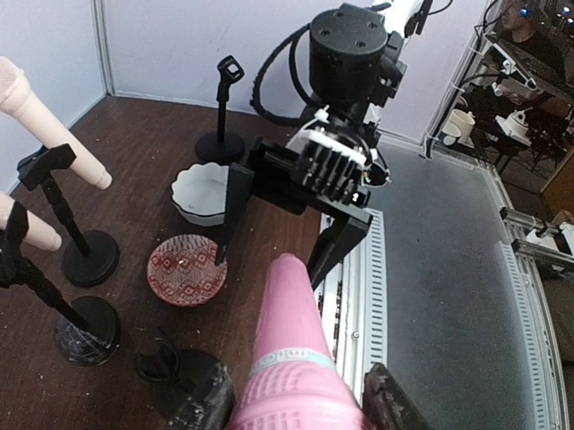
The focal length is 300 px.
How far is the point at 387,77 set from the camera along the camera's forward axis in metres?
0.260

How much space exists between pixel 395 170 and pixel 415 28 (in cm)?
37.3

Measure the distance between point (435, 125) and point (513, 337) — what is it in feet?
1.925

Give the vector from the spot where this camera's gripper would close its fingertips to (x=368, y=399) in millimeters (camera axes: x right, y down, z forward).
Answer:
(23, 4, -8)

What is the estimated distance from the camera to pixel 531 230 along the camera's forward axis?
2.194 feet

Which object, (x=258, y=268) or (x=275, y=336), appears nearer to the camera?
(x=275, y=336)

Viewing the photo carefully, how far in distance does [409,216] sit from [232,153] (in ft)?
1.336

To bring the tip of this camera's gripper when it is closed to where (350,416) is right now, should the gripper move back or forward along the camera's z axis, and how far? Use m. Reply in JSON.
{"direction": "back", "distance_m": 0.026}

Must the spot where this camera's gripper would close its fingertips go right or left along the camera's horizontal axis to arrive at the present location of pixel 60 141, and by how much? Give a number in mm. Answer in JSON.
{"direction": "left", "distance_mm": 273}

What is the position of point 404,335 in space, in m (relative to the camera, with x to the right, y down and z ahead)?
(0.177, 0.181, 0.447)

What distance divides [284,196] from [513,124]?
128.5 centimetres

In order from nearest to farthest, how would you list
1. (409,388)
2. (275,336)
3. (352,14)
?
(275,336) → (352,14) → (409,388)

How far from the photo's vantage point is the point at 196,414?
0.205ft

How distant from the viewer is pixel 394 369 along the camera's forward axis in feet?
1.342

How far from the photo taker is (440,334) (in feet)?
1.495

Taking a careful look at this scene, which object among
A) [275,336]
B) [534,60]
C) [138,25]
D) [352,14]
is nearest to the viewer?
[275,336]

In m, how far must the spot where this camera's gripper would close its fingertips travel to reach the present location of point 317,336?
0.027

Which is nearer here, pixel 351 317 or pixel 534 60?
pixel 351 317

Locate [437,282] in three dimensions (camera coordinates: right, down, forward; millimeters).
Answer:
(270, 112, 525)

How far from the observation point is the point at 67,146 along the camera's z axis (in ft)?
0.908

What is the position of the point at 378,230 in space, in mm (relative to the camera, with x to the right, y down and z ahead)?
(166, 13, 583)

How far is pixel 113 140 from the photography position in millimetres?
635

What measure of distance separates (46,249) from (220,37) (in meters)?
0.670

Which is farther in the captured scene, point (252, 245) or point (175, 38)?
point (175, 38)

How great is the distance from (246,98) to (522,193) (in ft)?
8.575

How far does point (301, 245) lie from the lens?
20.94 inches

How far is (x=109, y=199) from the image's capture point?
0.523m
